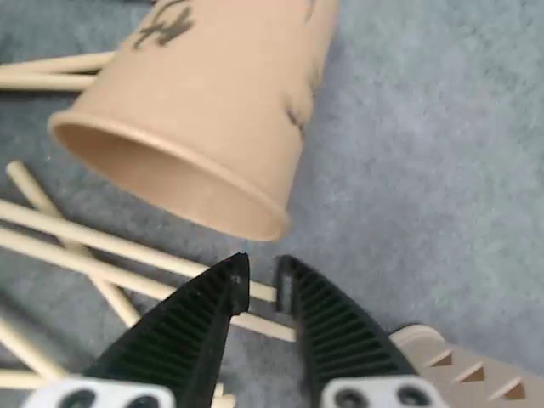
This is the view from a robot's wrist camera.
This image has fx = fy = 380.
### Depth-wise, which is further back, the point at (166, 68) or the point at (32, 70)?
the point at (32, 70)

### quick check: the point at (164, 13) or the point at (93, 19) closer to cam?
the point at (164, 13)

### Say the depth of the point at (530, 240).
approx. 8.7 inches

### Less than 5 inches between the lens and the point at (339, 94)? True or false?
false

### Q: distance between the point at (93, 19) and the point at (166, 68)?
approx. 3.2 inches

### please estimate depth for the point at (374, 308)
approx. 7.3 inches

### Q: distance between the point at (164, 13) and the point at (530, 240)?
approx. 8.8 inches

